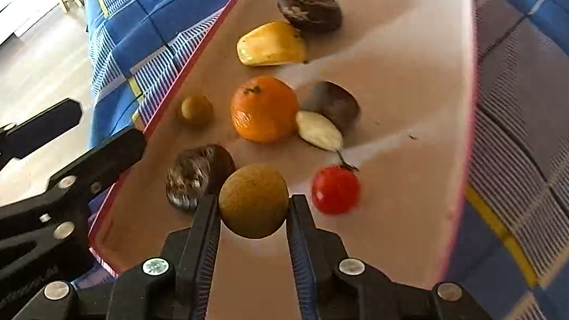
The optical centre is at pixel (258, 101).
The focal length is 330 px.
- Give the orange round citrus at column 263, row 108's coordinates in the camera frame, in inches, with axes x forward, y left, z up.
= (7.3, -0.2, 0.2)
